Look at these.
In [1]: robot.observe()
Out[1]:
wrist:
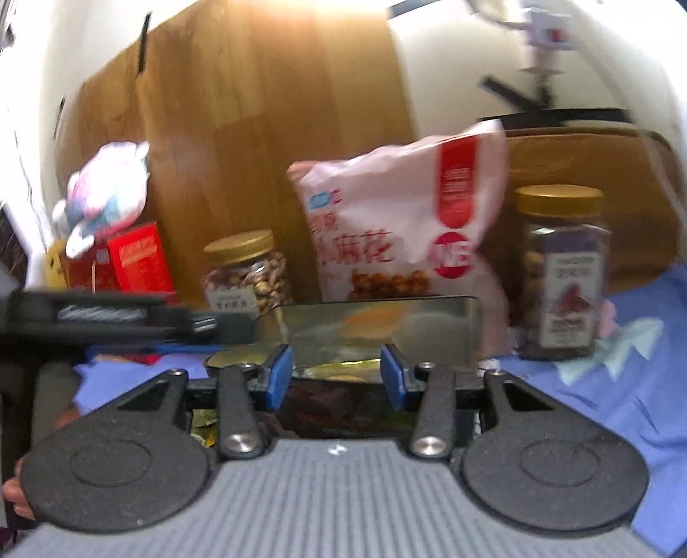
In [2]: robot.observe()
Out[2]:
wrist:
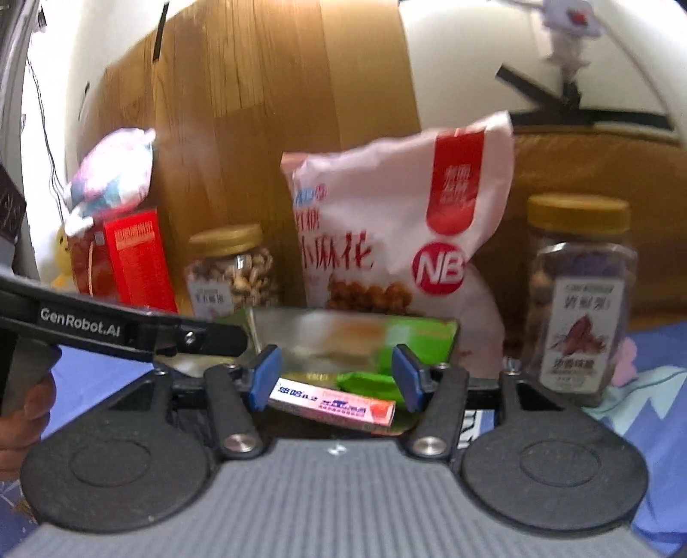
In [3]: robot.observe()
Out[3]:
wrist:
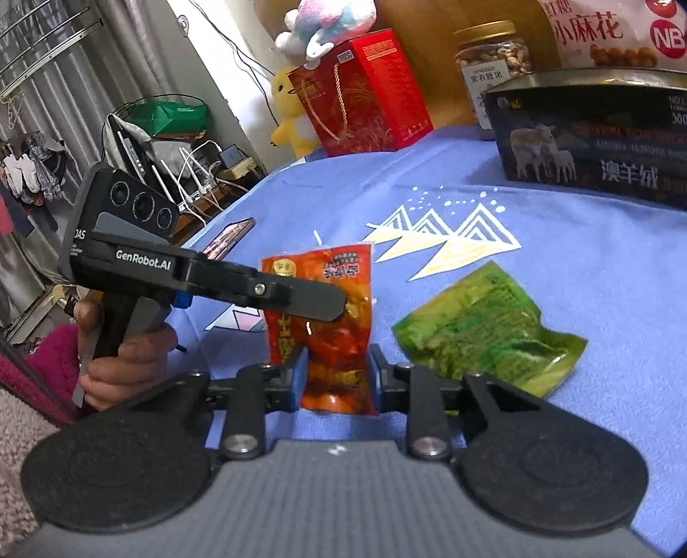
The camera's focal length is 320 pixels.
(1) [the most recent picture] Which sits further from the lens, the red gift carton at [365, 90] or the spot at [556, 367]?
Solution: red gift carton at [365, 90]
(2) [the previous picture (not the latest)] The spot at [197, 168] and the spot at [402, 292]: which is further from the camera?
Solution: spot at [197, 168]
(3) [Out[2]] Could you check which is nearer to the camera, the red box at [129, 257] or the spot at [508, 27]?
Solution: spot at [508, 27]
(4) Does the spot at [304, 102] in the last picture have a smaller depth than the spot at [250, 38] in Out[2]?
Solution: no
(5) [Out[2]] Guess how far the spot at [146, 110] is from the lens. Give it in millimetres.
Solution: 436
